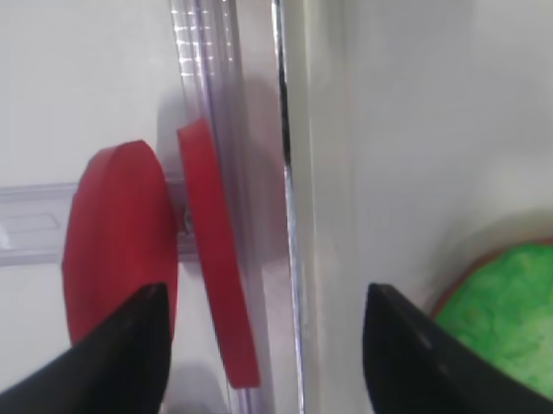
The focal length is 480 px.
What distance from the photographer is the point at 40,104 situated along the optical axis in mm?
178

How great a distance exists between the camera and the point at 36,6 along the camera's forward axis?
164mm

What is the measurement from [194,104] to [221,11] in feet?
0.112

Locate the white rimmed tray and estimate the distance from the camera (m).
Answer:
(363,124), 0.181 m

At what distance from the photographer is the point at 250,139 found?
0.603 feet

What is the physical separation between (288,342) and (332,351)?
21 mm

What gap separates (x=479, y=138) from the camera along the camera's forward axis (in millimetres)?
183

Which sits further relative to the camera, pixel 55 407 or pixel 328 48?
pixel 328 48

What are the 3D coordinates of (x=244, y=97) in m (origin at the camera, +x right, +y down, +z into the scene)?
(-0.012, -0.040, 0.177)

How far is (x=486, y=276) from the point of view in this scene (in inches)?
7.30

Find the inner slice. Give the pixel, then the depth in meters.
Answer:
(219, 262), 0.112 meters

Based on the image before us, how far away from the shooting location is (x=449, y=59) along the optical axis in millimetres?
171

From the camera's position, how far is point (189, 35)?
16.8 centimetres

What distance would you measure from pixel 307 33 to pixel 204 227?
0.089 meters

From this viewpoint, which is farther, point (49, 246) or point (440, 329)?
point (49, 246)

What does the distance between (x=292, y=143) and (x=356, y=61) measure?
0.037m

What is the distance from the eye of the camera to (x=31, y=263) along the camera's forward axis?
0.678ft

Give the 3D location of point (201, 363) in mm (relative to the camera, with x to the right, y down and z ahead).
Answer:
(-35, 74, 231)

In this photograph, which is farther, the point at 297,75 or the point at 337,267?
the point at 337,267
